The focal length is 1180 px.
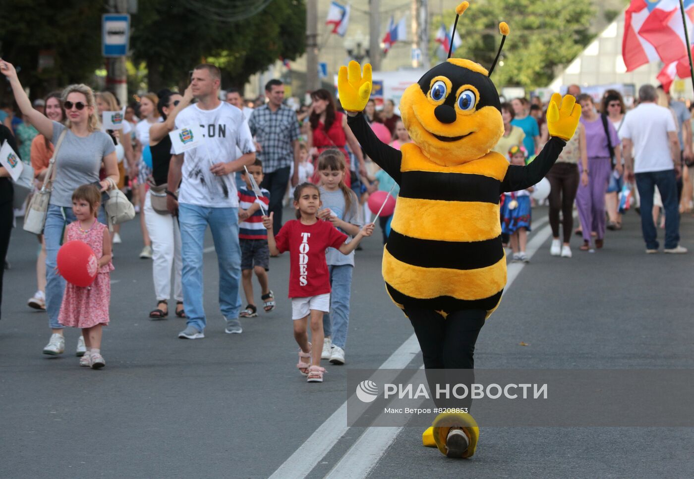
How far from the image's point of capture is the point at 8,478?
5227 mm

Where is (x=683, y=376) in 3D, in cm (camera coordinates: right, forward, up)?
(209, 732, -85)

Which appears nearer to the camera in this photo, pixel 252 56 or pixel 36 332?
pixel 36 332

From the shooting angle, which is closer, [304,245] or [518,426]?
[518,426]

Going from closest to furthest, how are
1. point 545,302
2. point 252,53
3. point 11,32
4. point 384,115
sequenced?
point 545,302 < point 384,115 < point 11,32 < point 252,53

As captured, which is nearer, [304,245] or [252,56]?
[304,245]

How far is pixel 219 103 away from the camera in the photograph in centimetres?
912

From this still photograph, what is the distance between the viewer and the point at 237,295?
9.15 metres

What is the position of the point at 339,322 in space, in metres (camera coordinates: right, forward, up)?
(-0.05, 7.80, -0.55)

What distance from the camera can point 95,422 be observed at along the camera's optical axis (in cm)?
625

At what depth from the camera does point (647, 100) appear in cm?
1461

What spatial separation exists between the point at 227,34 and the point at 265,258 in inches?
1394

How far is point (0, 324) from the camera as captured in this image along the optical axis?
9.65 meters

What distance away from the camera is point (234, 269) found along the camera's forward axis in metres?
9.16

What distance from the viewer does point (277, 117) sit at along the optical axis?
13867 mm

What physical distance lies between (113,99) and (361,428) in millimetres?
5609

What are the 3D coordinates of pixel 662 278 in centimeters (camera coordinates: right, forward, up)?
(326, 1223, -41)

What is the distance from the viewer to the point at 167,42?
4122 centimetres

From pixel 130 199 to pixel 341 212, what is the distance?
13773 millimetres

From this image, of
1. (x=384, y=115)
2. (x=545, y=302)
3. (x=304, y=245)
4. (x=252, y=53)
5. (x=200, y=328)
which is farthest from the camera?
(x=252, y=53)

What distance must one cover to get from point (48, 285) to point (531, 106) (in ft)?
57.2

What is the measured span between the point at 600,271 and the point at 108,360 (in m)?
6.54

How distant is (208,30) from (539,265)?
3076cm
